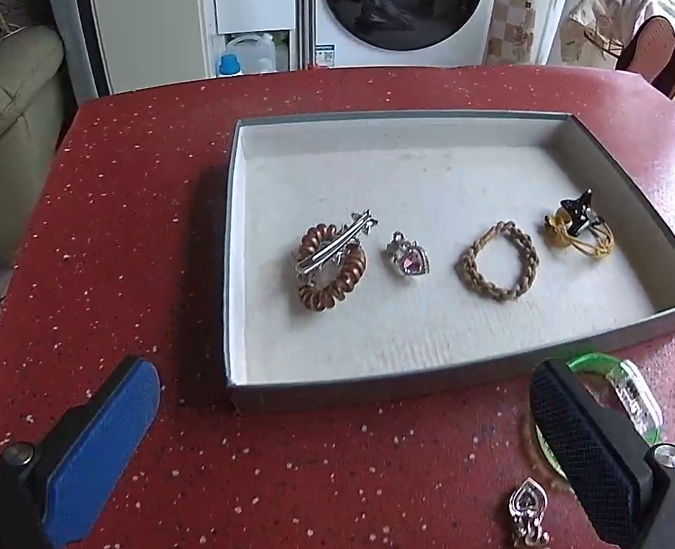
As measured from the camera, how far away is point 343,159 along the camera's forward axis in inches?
13.06

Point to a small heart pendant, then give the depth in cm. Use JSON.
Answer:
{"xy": [408, 255], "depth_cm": 25.4}

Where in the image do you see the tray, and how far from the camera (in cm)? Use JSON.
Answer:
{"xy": [396, 388], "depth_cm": 19.8}

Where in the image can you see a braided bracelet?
(499,260)

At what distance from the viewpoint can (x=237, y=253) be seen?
0.820 feet

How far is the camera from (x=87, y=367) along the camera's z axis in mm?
220

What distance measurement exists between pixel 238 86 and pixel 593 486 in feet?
1.46

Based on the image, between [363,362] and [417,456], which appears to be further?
[363,362]

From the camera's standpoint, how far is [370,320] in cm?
24.1

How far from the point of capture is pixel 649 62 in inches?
29.64

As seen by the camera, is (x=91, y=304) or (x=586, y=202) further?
(x=586, y=202)

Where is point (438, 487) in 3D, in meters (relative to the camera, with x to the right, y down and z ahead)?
(0.046, 0.100, 0.186)

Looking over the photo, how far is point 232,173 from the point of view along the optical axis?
0.27m

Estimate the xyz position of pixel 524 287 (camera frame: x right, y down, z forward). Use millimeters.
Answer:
(111, 9, 250)

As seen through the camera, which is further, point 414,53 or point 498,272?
point 414,53

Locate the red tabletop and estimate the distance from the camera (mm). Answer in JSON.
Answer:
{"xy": [310, 519], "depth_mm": 177}

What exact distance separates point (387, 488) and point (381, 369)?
6.2cm

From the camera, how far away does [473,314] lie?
24.4 centimetres

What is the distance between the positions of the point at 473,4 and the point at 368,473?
137.5cm

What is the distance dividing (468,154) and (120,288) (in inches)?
11.00

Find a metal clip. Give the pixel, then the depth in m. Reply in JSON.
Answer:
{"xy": [331, 248], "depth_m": 0.247}

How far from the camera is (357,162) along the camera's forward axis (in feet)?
1.08
